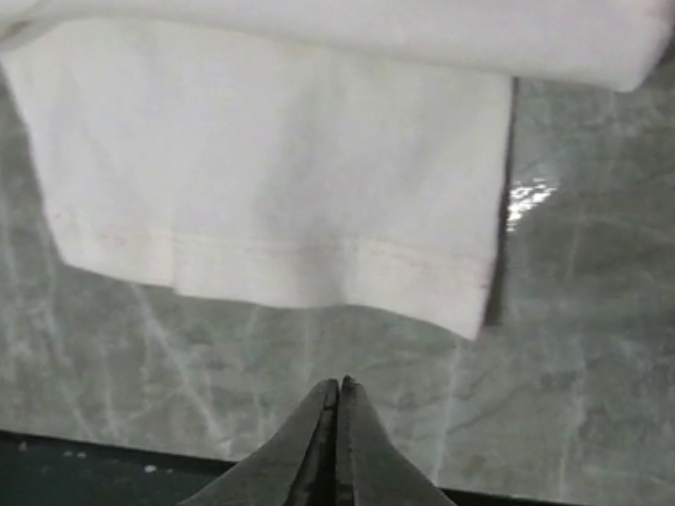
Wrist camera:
1. please estimate depth for the surface at (22, 245)
In cm, please. Leave out the unit.
30.2
2. How far apart are the surface at (238, 325) and the surface at (581, 464) in real space, point to point in cm? Leave out the unit.
12.1
3. Which one is closer up, the surface at (581, 464) or the surface at (0, 258)?
surface at (581, 464)
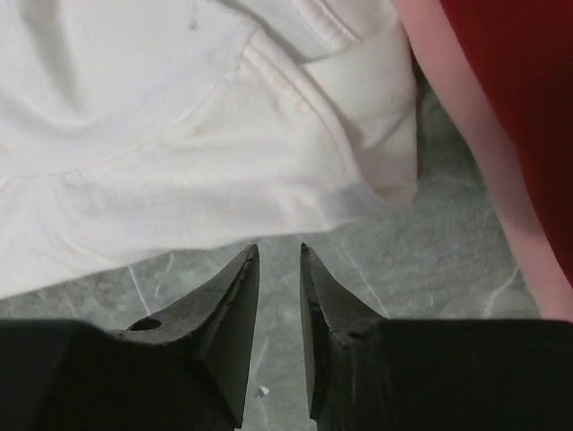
4. please estimate depth for the surface at (528, 103)
In cm, please. Leave out the unit.
10.3
5. How far apart are the surface at (108, 151) and the surface at (315, 4) in real space, point to point in cm? Leave out the unit.
14.2
6. Which one is closer up, the surface at (176, 194) or the surface at (559, 146)?
surface at (559, 146)
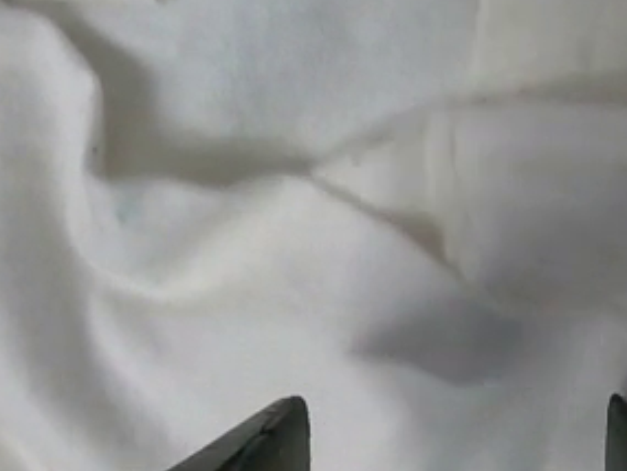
7. please estimate depth for the surface at (496, 111)
In cm, please. Leave out the unit.
14.1
8. How far apart are the surface at (174, 161) and the surface at (23, 320) in real space, point to point in cm? Leave out the unit.
6.2
9. Which one is closer up, the surface at (174, 161) or the surface at (23, 320)?
surface at (174, 161)
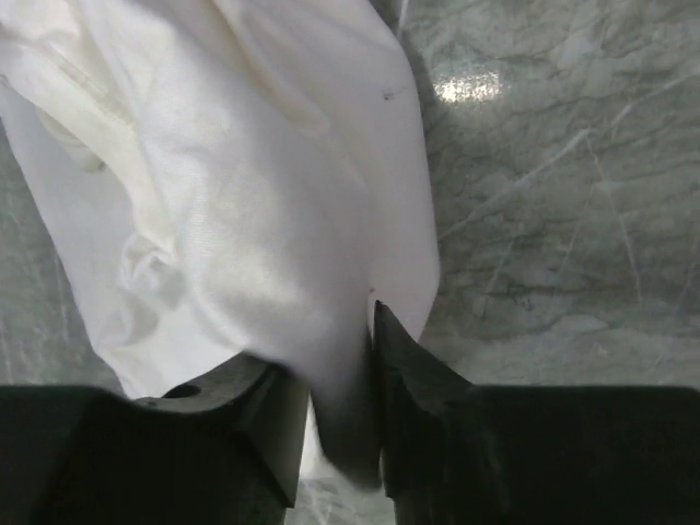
10. please estimate depth for the surface at (44, 234)
In cm, please. Leave out the unit.
38.4
11. How far apart are the surface at (125, 30) and the surface at (260, 319) in real space, point to point in cm? Leave out the unit.
10.0
12. Which one is closer up, the surface at (125, 30) or the surface at (260, 319)?
surface at (260, 319)
